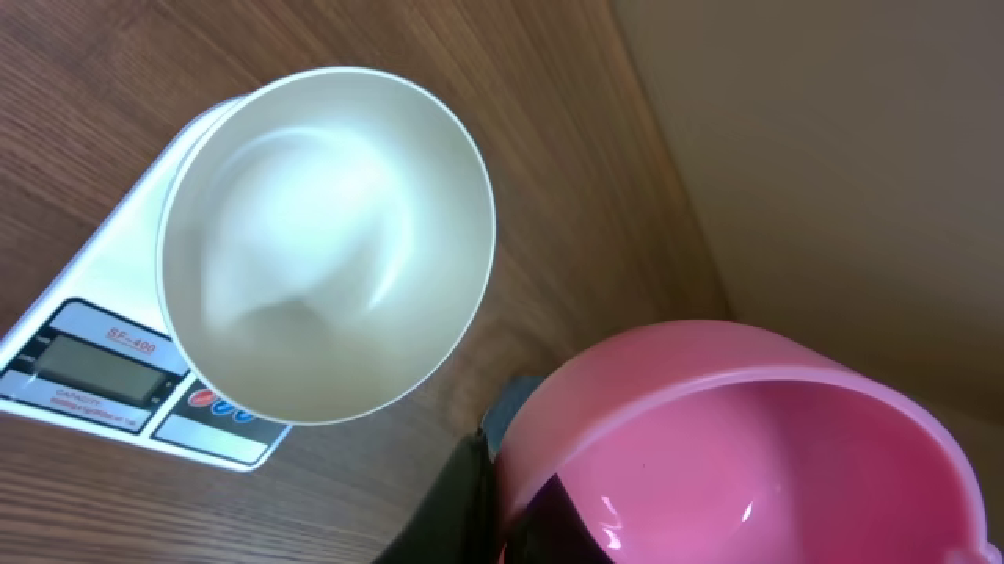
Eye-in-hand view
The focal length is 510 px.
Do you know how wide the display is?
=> 2.1 centimeters
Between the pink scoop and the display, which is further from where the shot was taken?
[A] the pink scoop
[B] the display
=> B
